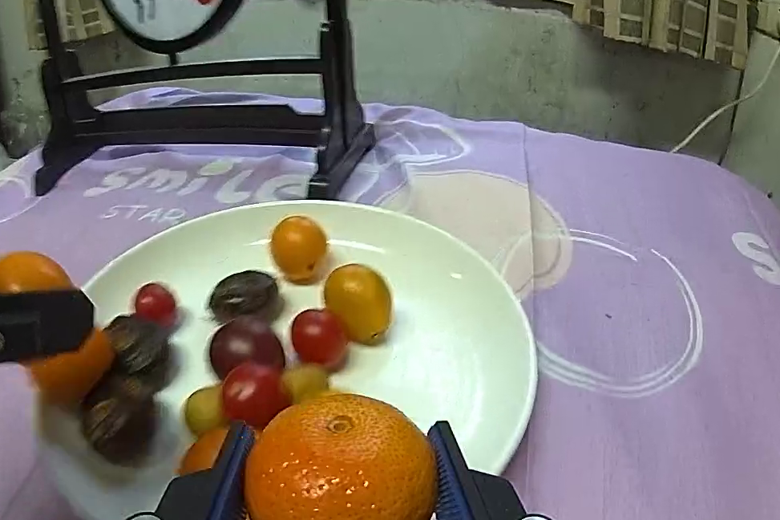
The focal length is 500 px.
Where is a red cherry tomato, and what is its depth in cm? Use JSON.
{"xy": [319, 336], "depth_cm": 24.1}
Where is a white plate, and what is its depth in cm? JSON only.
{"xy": [457, 355], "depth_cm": 25.3}
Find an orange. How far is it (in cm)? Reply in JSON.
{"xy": [341, 473], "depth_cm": 9.4}
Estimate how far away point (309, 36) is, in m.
0.96
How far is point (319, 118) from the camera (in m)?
0.42
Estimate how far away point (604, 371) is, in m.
0.24
